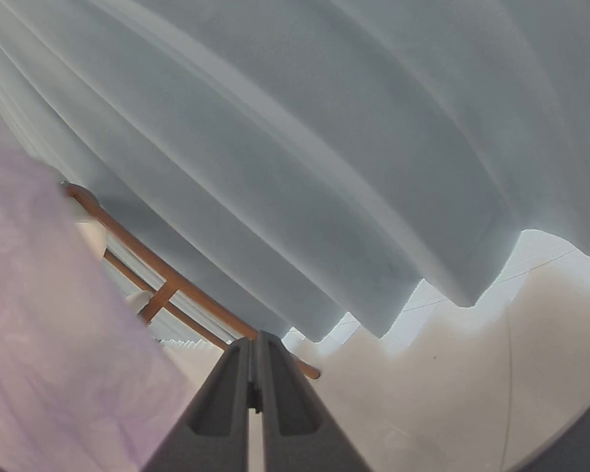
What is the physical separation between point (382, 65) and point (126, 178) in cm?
51.2

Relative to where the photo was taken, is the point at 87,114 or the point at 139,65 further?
the point at 87,114

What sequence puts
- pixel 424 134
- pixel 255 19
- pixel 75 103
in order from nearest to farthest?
pixel 255 19, pixel 424 134, pixel 75 103

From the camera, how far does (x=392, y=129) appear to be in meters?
0.225

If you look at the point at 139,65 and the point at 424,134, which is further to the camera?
the point at 139,65

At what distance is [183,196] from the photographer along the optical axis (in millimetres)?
452

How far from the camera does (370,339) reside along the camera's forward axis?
46.4cm

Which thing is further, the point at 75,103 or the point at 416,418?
the point at 75,103

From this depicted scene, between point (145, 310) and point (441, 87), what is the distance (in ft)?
1.915

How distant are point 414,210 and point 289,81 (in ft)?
0.587

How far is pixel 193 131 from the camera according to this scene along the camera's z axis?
0.307 meters

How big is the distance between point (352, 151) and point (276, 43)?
0.129 m

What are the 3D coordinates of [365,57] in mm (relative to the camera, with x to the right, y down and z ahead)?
(76, -175, 206)

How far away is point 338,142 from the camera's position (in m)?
0.221

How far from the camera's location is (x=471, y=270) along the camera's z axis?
10.79 inches

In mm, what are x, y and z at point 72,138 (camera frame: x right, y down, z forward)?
(-613, -264, 476)

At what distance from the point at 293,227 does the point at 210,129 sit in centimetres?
18.5

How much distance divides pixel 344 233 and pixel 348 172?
5.84 inches

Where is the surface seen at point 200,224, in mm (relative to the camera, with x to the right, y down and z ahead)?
(-190, -22, 467)

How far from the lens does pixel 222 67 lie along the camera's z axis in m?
0.200

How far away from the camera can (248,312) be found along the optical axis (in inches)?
26.22

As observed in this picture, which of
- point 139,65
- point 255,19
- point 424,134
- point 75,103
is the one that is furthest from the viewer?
point 75,103

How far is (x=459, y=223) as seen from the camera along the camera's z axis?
10.10 inches
